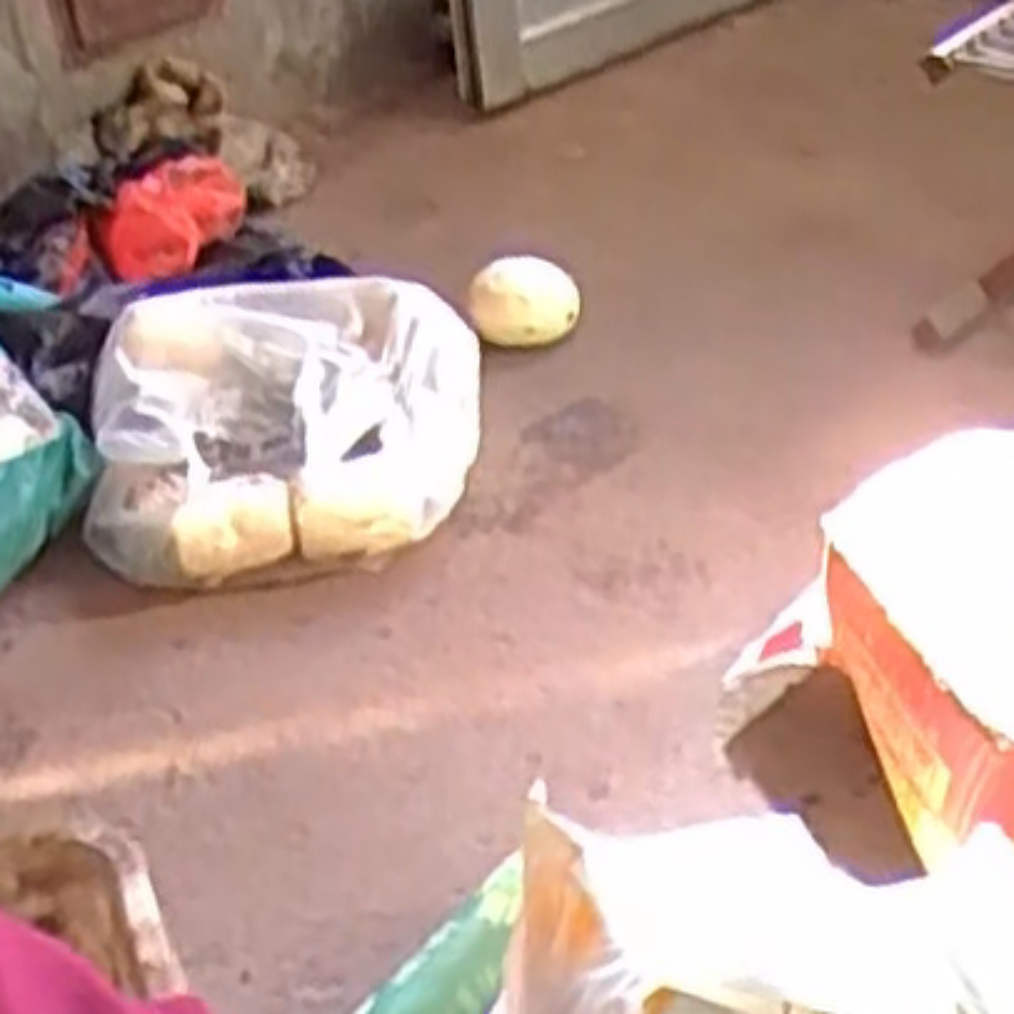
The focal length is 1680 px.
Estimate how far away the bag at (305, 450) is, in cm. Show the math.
Edge pixels: (92, 433), (482, 433)
Real span ≈ 32.3 cm
Apparent span = 482 − 92 = 390 px
Distance = focal length × real span ÷ apparent span = 1680 × 32.3 ÷ 390 = 139.1 cm
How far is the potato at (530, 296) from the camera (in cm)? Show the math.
Edge pixels: (465, 301), (581, 301)
Real span ≈ 11.1 cm
Apparent span = 581 − 465 = 116 px
Distance = focal length × real span ÷ apparent span = 1680 × 11.1 ÷ 116 = 160.8 cm
